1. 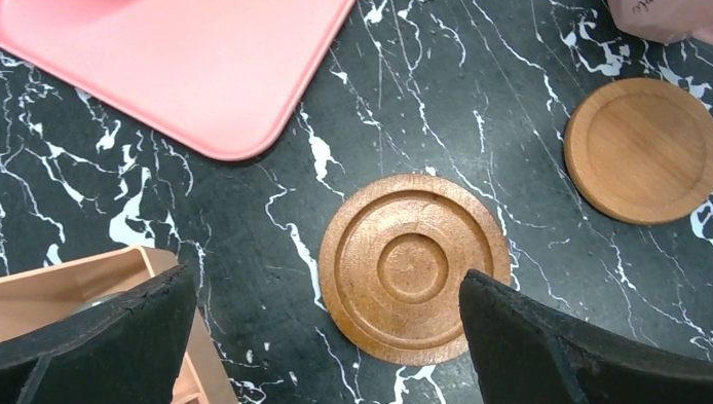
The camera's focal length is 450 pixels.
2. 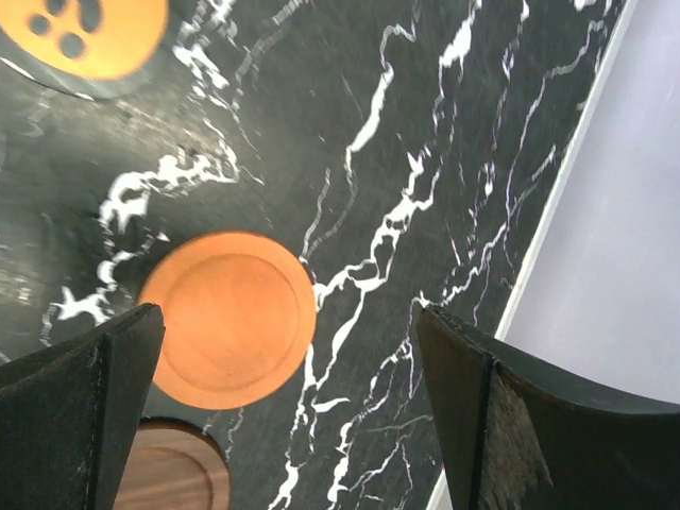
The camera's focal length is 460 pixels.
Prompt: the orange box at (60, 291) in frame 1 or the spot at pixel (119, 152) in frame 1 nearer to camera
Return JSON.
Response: {"estimate": "orange box at (60, 291) in frame 1"}

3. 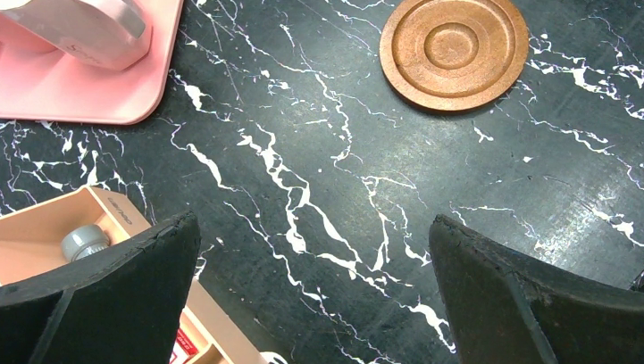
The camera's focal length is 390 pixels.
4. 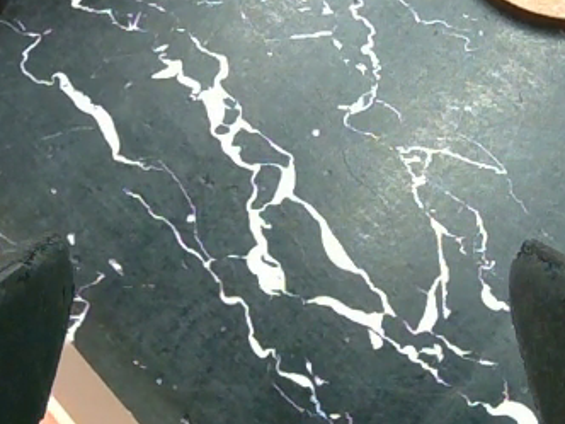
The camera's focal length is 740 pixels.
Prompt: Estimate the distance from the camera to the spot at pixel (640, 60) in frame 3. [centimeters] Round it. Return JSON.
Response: {"estimate_cm": 27}

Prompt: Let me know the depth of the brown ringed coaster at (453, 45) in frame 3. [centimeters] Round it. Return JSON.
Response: {"estimate_cm": 30}

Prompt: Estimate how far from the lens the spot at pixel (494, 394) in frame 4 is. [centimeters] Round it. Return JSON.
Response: {"estimate_cm": 27}

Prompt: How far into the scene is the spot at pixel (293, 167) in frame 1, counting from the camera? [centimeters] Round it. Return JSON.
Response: {"estimate_cm": 27}

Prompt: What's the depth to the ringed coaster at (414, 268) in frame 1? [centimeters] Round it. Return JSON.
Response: {"estimate_cm": 26}

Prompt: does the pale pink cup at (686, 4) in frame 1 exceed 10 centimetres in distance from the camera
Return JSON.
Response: {"estimate": true}

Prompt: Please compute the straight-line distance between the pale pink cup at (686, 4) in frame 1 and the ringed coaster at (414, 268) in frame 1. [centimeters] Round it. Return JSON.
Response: {"estimate_cm": 20}

